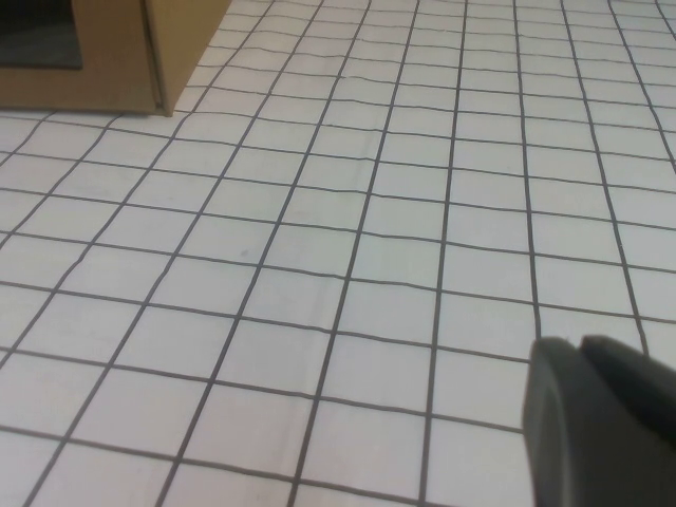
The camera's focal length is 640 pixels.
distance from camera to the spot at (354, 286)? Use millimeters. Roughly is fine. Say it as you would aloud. three hundred twenty-three millimetres
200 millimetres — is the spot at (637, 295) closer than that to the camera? no
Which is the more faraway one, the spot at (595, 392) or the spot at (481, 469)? the spot at (481, 469)
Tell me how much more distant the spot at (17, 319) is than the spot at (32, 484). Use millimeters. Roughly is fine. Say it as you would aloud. sixty-four millimetres
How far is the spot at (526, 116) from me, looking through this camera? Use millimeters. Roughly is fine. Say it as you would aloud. four hundred fifty-three millimetres
